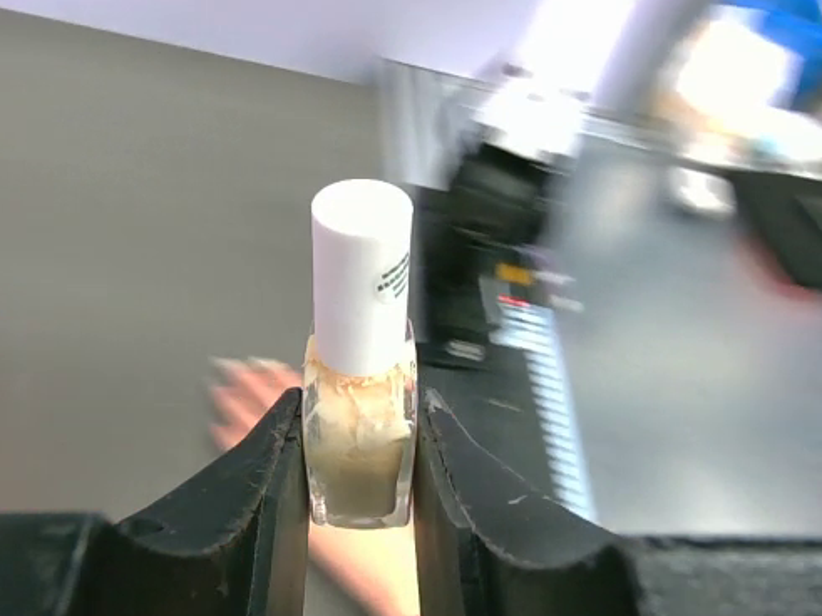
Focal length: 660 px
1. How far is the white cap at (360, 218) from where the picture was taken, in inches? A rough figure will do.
4 in
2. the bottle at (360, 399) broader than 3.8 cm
no
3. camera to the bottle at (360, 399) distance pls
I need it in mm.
112 mm
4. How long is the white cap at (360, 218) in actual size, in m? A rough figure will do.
0.03 m
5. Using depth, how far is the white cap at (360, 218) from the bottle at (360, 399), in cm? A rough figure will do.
3 cm
